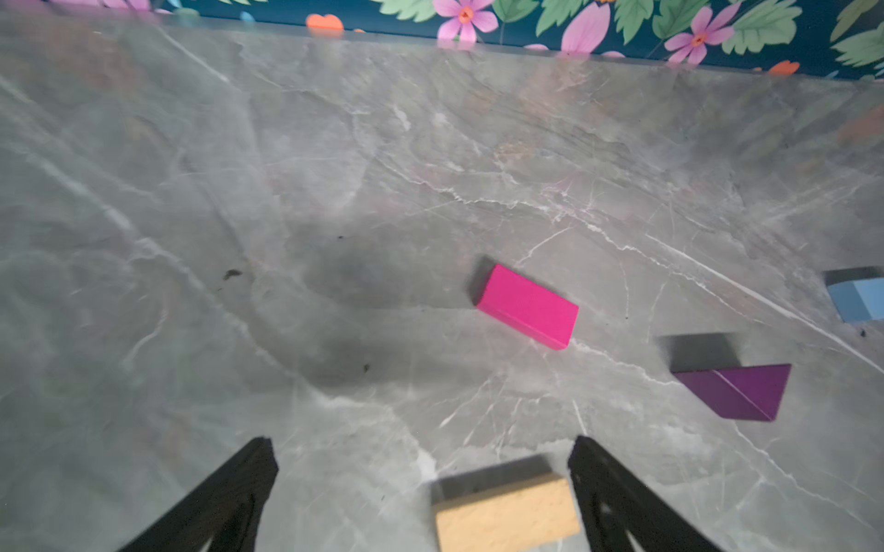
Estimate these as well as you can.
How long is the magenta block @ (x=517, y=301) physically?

0.060 meters.

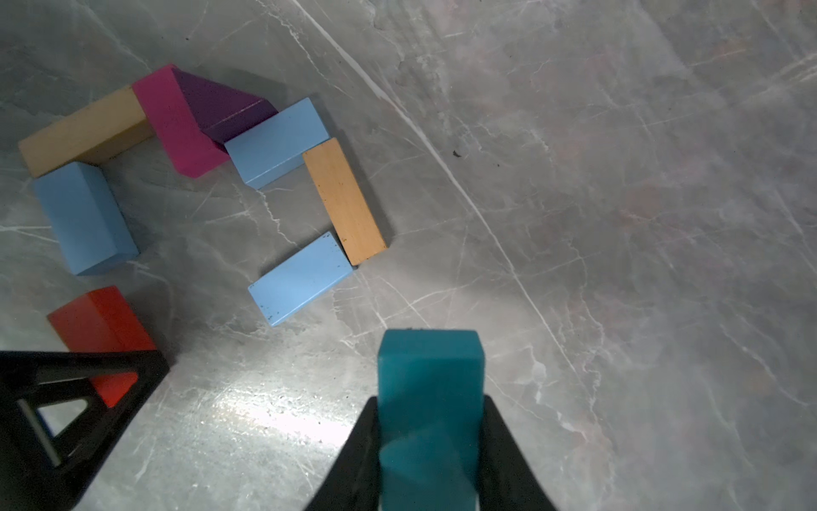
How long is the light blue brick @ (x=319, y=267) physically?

0.061 meters.

